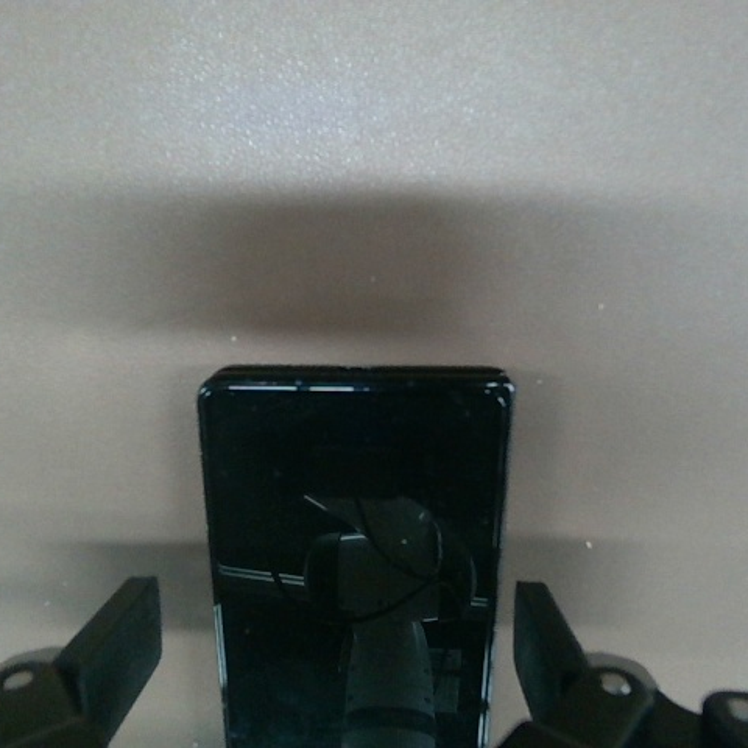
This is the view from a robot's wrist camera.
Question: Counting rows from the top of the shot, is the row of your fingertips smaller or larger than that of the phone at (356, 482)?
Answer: larger

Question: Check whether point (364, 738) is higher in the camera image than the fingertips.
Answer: no

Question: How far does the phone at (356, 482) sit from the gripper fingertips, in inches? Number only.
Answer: 1.8

